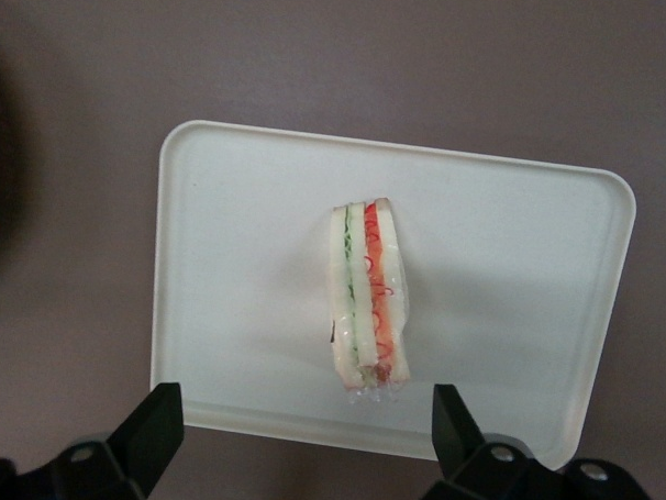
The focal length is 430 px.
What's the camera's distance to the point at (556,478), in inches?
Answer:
Maybe 3.9 in.
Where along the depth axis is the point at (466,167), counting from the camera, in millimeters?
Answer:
Looks like 334 mm.
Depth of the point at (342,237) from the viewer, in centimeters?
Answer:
32.8 cm or so.
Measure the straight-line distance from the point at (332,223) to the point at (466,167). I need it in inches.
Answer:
Close to 4.5 in.
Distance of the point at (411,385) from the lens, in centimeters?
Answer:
The point at (411,385) sits about 36.8 cm away.
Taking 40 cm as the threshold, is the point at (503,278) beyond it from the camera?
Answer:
No.
